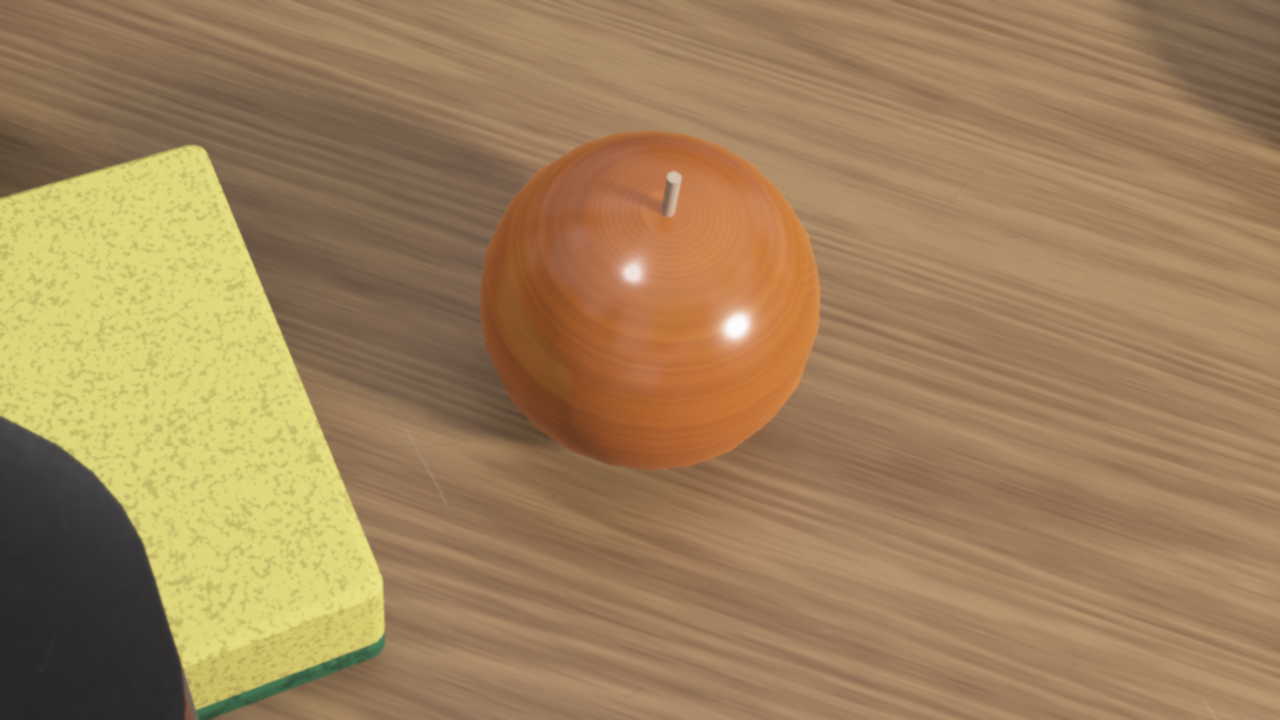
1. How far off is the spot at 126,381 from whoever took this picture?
~33.2 cm.
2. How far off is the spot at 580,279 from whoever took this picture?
~32.5 cm.
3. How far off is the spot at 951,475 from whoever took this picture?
~37.5 cm.
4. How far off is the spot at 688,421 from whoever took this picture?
~33.2 cm.
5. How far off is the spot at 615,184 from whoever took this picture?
~33.1 cm.
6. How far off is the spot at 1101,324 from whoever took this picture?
~39.7 cm.
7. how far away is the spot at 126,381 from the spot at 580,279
~8.4 cm.
